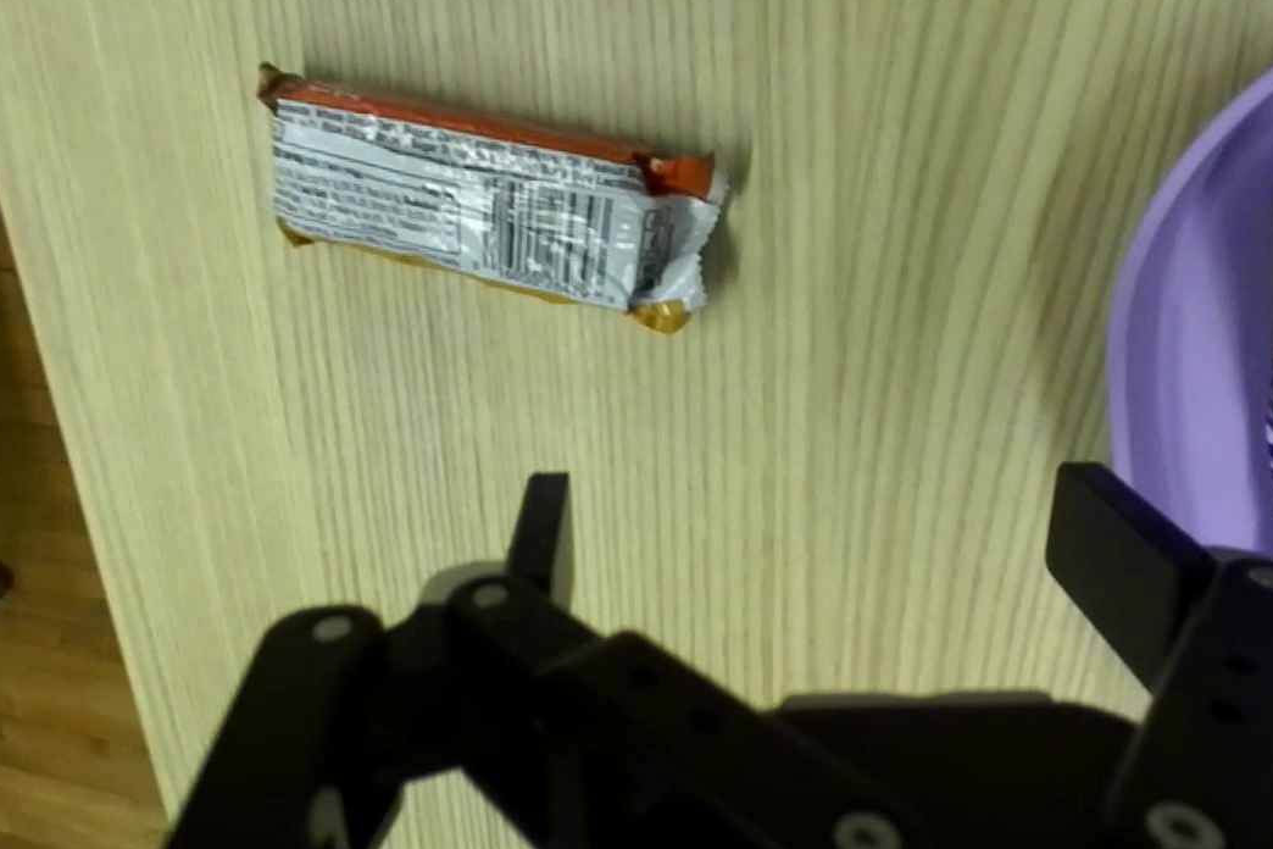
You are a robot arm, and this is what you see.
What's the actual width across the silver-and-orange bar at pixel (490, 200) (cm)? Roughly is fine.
4 cm

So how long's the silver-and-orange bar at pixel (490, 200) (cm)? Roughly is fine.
11 cm

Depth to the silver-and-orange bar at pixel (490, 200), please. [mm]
210 mm

